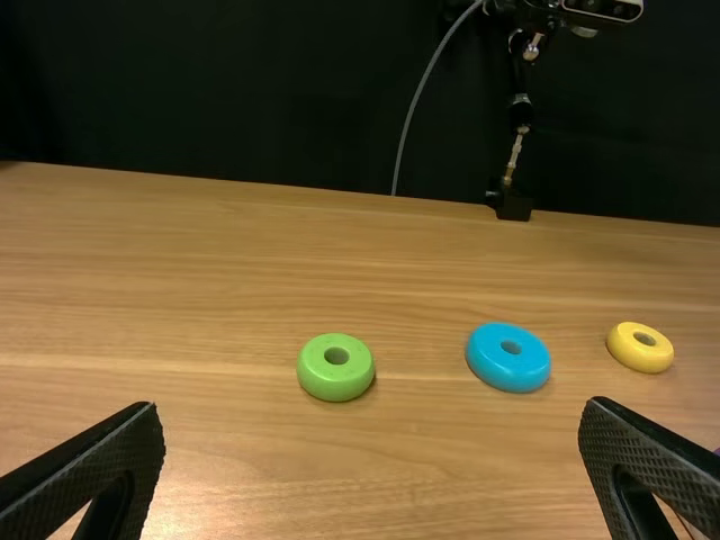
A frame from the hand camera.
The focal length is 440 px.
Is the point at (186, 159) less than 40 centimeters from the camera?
no
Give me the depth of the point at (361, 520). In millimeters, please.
Approximately 221 millimeters.
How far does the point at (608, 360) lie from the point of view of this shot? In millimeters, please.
360 millimeters or so.
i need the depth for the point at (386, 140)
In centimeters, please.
Around 68.5 centimeters.
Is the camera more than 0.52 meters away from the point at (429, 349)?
no
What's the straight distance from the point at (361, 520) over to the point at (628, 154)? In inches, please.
That's roughly 29.3 inches.
